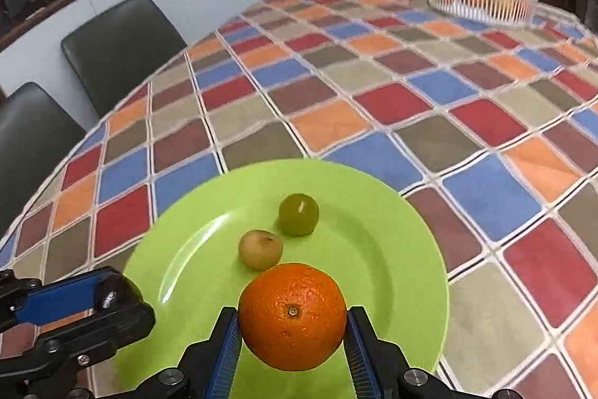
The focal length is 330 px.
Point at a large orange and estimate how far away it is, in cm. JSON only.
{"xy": [292, 310], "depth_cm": 10.7}
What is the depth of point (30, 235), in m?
0.319
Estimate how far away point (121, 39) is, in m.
0.788
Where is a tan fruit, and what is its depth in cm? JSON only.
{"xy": [259, 248], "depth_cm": 20.5}
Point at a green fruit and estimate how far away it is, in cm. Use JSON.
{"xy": [297, 210], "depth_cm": 21.7}
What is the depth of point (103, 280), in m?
0.136
